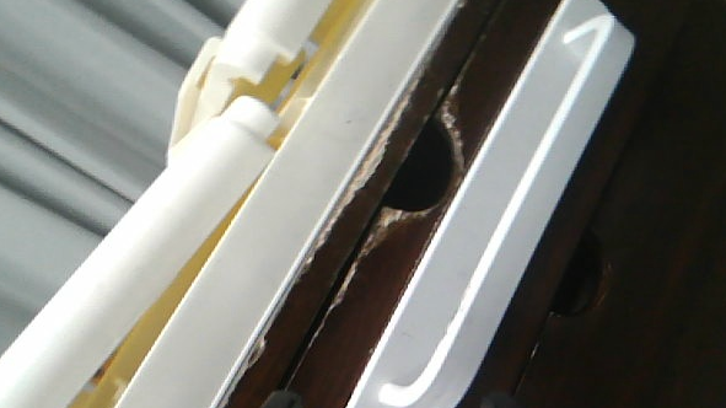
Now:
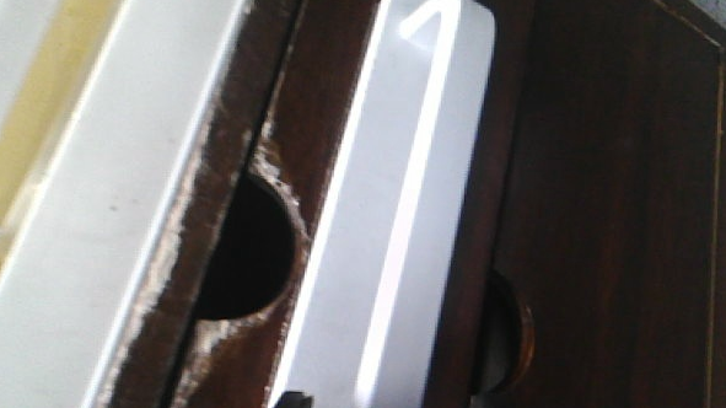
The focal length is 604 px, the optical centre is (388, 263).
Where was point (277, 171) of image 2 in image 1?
[453, 119]
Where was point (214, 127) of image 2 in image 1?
[421, 81]
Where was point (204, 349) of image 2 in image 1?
[384, 224]
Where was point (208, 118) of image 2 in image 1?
[418, 75]
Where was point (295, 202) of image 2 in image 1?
[460, 143]
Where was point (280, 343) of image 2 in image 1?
[431, 234]
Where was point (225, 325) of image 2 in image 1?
[399, 213]
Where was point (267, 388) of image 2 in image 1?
[416, 261]
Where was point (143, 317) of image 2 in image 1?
[354, 193]
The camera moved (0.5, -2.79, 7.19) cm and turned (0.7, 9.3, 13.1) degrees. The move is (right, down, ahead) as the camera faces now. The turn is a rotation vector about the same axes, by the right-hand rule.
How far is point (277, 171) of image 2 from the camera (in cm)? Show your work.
Same point in image 1: (453, 119)
Lens distortion: small
Without the rotation = (453, 119) rotated by (-0.7, -9.3, -13.1) degrees = (322, 127)
Parallax in x = 322 - 277 = 45 px
Pixels from centre = 322 - 388 = -66 px
Depth = (focal length * move right - pixels from centre * move ahead) / parallax = (604 * 0.5 - (-66) * 7.19) / 45 = (302 - (-474.54)) / 45 = 776.54 / 45 = 17.3 cm
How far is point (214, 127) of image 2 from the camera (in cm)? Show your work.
Same point in image 1: (421, 81)
Lens distortion: small
Without the rotation = (421, 81) rotated by (-0.7, -9.3, -13.1) degrees = (282, 96)
Parallax in x = 282 - 214 = 68 px
Pixels from centre = 282 - 388 = -106 px
Depth = (focal length * move right - pixels from centre * move ahead) / parallax = (604 * 0.5 - (-106) * 7.19) / 68 = (302 - (-762.14)) / 68 = 1064.14 / 68 = 15.6 cm
